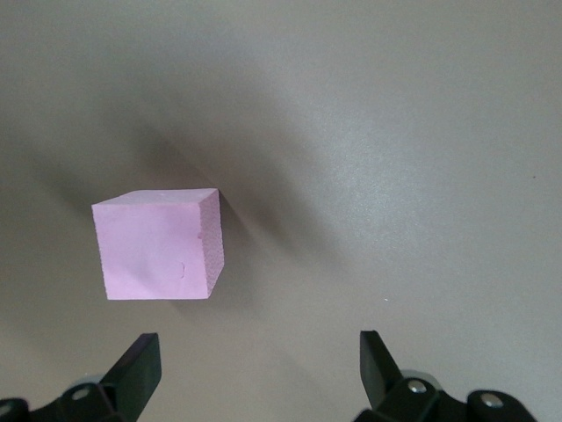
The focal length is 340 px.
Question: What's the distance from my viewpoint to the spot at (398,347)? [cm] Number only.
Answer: 27

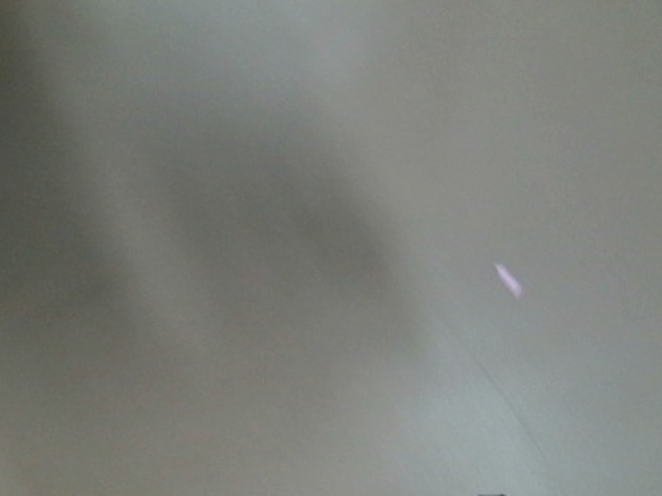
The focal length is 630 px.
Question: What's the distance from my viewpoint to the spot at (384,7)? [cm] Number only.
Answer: 41

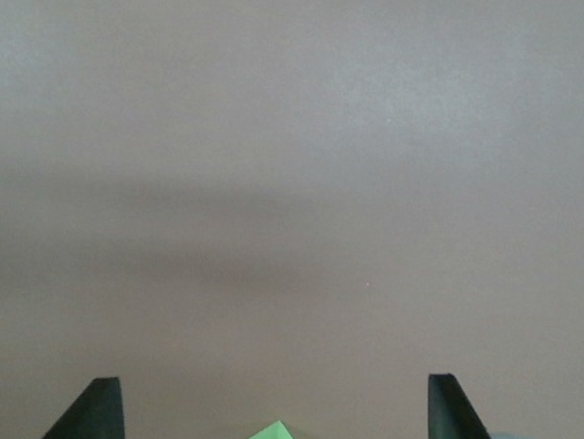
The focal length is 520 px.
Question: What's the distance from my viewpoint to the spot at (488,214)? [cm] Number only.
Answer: 59

